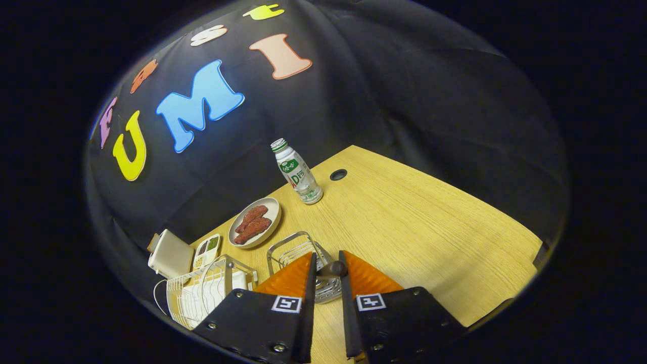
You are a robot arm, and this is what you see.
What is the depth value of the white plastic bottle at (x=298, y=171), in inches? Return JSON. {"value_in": 14}
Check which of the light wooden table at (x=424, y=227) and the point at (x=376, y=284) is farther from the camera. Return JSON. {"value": "light wooden table at (x=424, y=227)"}
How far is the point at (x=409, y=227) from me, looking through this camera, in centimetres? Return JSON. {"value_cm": 24}
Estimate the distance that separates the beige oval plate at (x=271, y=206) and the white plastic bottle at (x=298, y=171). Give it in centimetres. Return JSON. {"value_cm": 19}
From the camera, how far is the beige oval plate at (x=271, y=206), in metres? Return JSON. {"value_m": 0.48}
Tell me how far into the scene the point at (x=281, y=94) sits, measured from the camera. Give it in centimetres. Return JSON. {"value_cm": 49}
